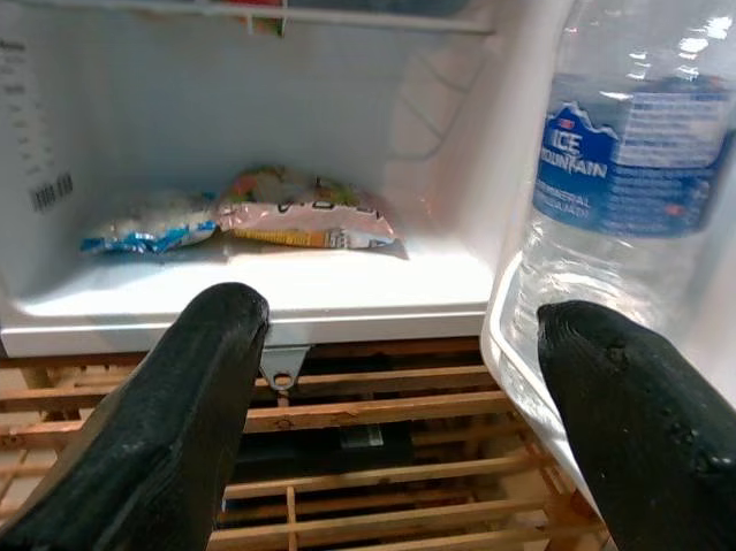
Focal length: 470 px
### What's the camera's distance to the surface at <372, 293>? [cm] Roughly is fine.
It's about 36 cm away.

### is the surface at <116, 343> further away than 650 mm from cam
no

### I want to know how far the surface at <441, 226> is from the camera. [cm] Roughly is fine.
About 47 cm.

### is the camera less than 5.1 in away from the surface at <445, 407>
no

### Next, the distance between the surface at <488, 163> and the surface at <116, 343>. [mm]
It comes to 309 mm.

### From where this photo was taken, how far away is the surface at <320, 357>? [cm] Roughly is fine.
Close to 35 cm.

